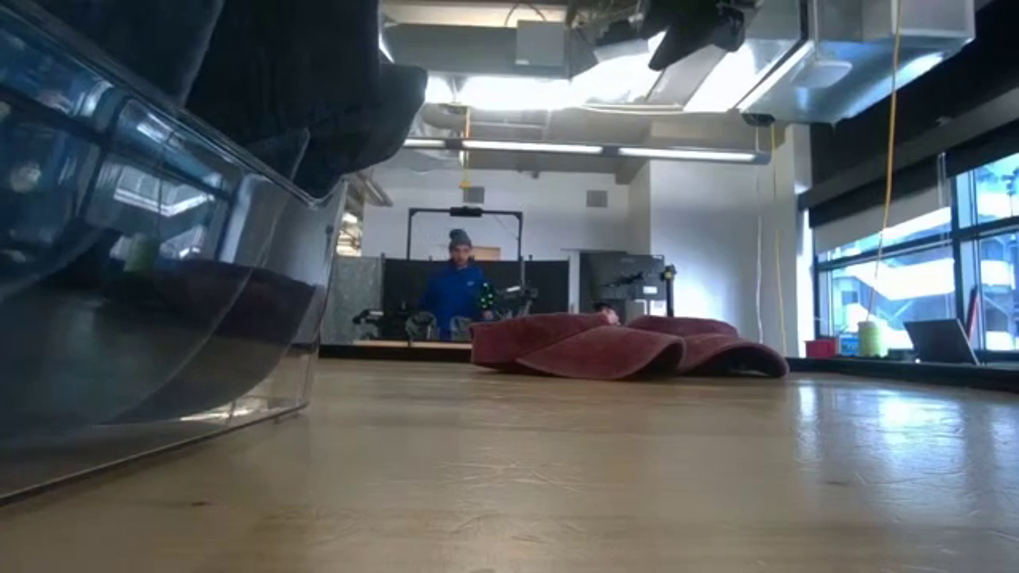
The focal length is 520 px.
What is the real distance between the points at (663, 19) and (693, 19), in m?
0.068
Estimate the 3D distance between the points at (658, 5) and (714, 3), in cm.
8.1
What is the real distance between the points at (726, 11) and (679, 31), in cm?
6.3
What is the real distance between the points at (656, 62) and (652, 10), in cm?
5.3
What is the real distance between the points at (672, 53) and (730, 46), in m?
0.082
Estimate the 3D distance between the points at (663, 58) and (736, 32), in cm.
8.0
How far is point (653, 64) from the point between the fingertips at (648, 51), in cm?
2.1
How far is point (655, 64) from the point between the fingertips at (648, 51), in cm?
2.1
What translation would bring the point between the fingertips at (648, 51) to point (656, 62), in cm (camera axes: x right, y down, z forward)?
1.2, 0.2, 1.8
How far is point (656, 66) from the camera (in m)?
0.462
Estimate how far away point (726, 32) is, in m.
0.465
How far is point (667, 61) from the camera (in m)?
0.461
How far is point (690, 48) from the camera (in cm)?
46.0
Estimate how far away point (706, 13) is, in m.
0.459
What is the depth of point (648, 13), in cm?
41.9
